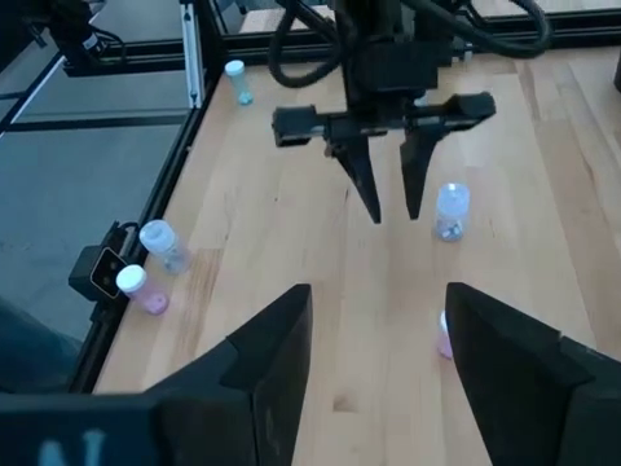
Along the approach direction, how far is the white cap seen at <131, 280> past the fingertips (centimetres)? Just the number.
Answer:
26.0
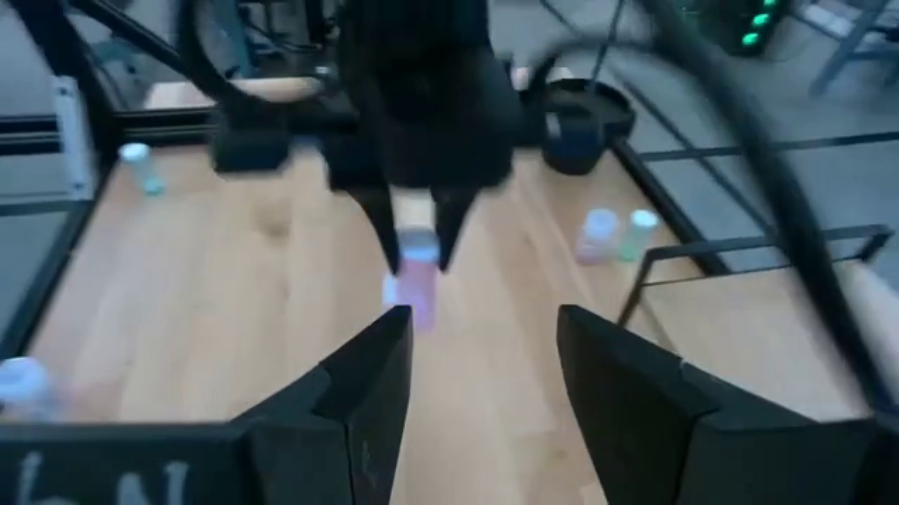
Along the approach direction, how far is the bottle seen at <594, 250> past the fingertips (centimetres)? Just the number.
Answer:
39.9
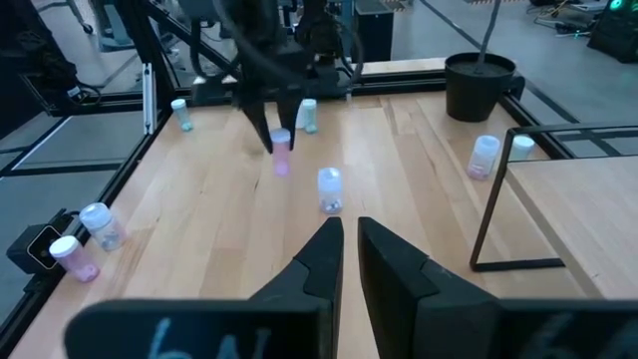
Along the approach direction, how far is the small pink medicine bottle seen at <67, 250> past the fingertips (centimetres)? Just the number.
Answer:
21.6
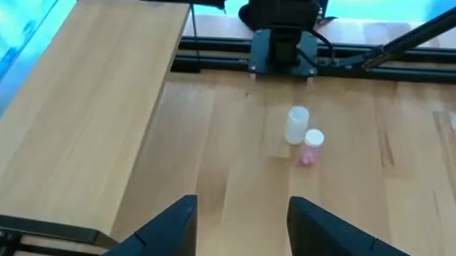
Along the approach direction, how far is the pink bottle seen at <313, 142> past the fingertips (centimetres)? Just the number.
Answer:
34.3
